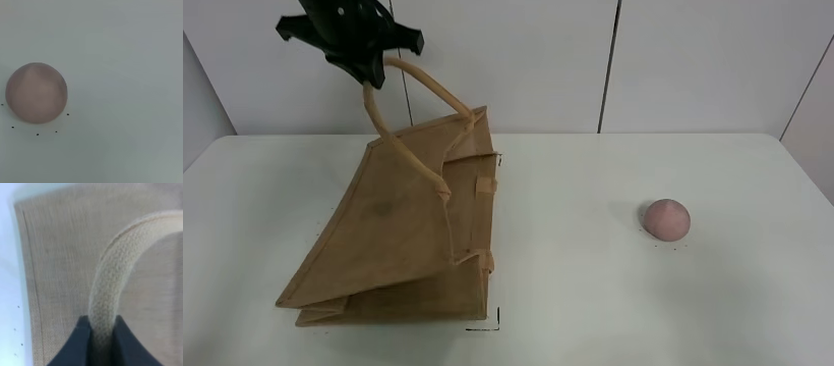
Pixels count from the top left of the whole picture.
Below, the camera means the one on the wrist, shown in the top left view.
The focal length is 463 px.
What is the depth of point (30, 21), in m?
0.650
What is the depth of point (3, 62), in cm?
58.6
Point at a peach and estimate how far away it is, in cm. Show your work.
Pixel: (36, 93)
Endpoints: (15, 71), (58, 114)
Size in the image = sqrt((58 - 15)^2 + (114 - 71)^2) = 61 px
True size ≈ 6.5 cm
Depth = focal length * true size / size in the image = 463 * 6.5 / 61 = 49.3 cm
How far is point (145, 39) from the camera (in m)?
0.634
